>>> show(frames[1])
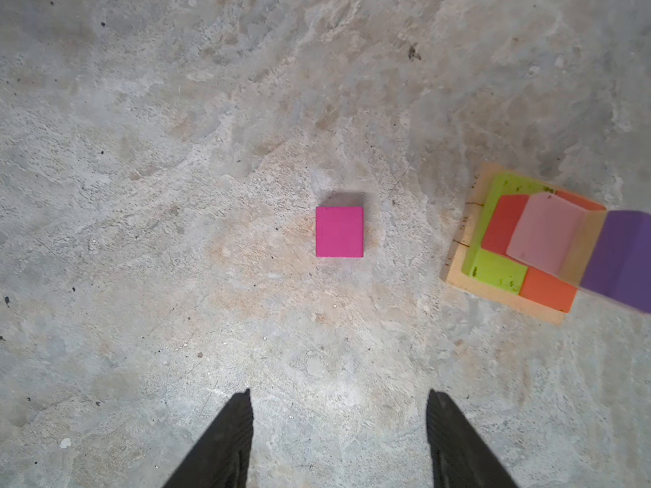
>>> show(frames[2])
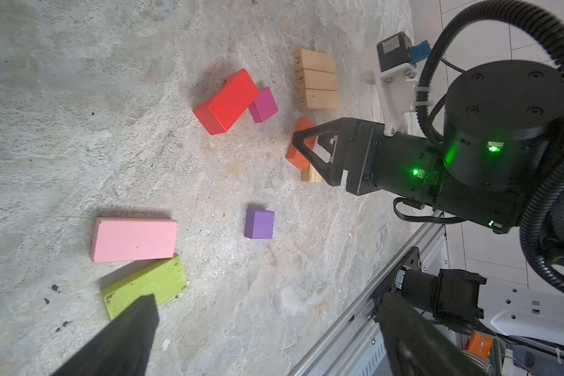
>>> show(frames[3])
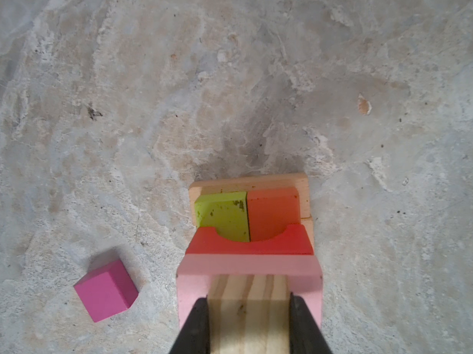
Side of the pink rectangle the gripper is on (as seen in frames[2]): right
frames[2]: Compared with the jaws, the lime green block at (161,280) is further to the left in the image.
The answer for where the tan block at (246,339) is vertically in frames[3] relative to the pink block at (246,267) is down.
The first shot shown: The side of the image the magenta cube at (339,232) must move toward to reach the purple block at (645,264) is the right.
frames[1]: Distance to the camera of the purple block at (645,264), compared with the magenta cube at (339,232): closer.
